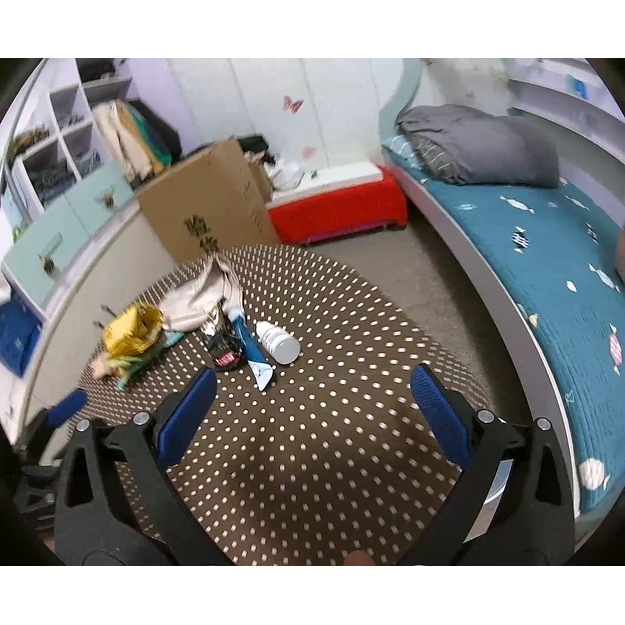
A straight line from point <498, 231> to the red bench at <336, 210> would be 88.9 centimeters long.
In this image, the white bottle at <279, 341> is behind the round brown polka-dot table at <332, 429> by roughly 3.5 centimeters.
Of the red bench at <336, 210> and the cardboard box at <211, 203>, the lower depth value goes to the cardboard box.
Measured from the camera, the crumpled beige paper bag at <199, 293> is 28.4 centimeters away.
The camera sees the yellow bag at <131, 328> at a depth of 20.8 centimeters.
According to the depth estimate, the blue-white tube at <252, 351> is 21.0 centimeters from the camera.
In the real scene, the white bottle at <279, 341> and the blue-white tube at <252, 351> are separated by 3.4 centimeters, point to point.
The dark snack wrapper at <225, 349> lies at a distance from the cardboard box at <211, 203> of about 85.2 centimeters.
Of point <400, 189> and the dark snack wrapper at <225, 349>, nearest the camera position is the dark snack wrapper at <225, 349>.
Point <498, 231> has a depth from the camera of 62.1 centimeters.
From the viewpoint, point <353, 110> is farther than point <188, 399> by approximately 106.2 centimeters.
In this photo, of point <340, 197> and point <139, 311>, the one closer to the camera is point <139, 311>.
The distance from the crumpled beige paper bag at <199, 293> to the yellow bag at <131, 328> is 10.2 centimeters.
